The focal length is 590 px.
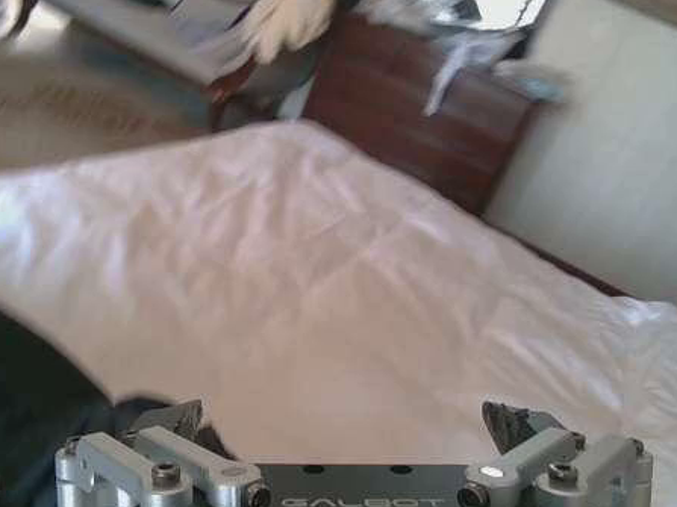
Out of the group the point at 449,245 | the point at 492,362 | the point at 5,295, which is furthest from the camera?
the point at 449,245

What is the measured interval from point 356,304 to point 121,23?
3.059 metres

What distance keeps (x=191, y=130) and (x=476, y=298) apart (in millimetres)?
2493

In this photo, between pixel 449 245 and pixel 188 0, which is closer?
pixel 449 245

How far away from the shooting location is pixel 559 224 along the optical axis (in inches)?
137.82

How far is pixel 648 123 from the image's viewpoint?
3.192 m

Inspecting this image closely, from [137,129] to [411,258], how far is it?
2261 mm

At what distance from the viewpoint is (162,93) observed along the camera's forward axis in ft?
12.327

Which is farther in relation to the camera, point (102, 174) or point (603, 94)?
point (603, 94)

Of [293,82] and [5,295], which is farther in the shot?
[293,82]

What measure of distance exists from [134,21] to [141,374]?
10.819ft

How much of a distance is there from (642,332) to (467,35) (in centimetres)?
200.8

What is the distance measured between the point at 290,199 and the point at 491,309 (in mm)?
485

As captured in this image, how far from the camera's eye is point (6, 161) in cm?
226.0

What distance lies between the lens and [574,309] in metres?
1.434

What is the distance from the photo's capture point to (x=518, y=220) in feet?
11.747

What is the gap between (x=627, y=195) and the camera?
3.325m

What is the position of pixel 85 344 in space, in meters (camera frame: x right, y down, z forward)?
(-0.299, 0.107, 0.683)

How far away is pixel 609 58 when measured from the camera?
3.186 m

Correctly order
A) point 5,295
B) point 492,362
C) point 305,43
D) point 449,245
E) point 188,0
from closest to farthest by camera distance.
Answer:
point 5,295, point 492,362, point 449,245, point 305,43, point 188,0

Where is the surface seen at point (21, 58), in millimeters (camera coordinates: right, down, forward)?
(-1807, -1117, 3331)

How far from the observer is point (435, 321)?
1.077 m

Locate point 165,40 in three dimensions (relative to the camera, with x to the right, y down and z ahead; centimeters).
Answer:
(-97.7, -120.7, 335.0)
